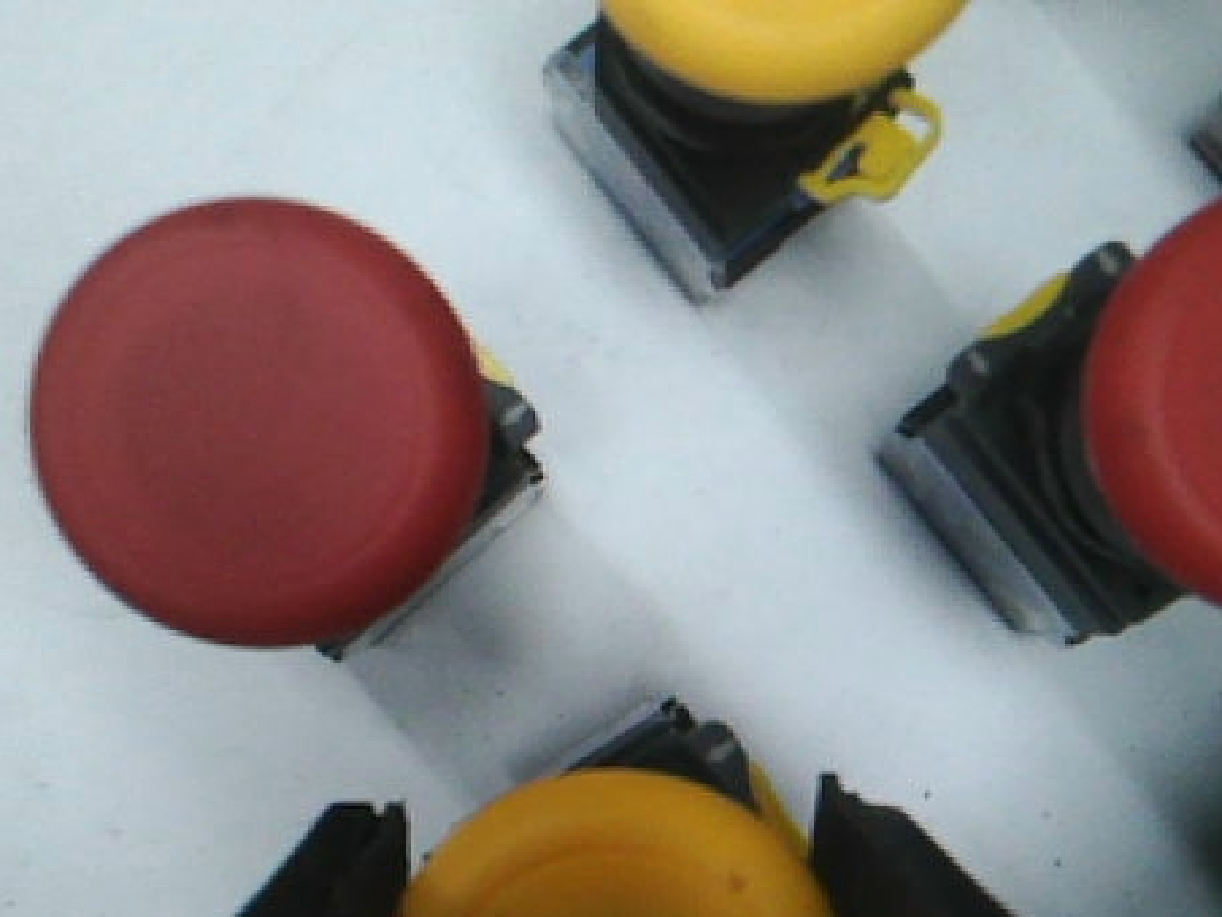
Prompt: For the red button located at (263, 420) to come early in a sideways sweep across the picture, which side should the sweep start on, right or left?
Response: left

Prompt: If a spotlight crossed the photo starting at the right edge, would it light the red button located at (263, 420) after or before lighting the centre?
Response: after

